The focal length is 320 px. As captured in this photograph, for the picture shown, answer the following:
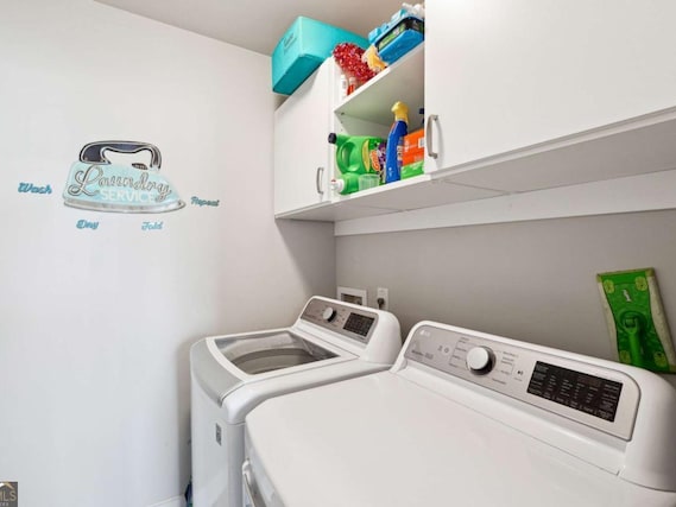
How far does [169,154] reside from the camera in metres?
1.52

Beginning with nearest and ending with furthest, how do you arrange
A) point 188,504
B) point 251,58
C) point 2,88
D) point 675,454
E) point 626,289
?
point 675,454 < point 626,289 < point 2,88 < point 188,504 < point 251,58

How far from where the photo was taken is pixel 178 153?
1.55 metres

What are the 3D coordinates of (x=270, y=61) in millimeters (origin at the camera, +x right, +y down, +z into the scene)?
(-392, -1105, 1832)

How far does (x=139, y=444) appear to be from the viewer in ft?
4.75

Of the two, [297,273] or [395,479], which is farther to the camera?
[297,273]

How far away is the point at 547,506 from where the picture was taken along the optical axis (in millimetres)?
535

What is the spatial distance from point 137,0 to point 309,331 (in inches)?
66.0

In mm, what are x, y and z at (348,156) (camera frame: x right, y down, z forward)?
(41, -403, 1337)

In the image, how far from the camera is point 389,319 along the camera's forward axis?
126 centimetres

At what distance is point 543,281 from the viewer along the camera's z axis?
1067 millimetres

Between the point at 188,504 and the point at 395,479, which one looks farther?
the point at 188,504

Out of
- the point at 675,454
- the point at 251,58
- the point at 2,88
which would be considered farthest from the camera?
the point at 251,58

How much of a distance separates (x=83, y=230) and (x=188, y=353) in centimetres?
73

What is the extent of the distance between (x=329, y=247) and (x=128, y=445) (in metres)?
1.42

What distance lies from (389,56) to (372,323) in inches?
37.1

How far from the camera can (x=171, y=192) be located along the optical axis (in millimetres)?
1524

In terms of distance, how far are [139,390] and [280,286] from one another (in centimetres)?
84

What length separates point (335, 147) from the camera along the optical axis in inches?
52.8

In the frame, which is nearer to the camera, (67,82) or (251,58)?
(67,82)

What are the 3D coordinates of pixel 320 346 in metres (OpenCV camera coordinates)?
(-0.08, 0.40, 1.38)

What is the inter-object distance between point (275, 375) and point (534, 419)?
2.28 feet

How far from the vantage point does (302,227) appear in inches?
76.1
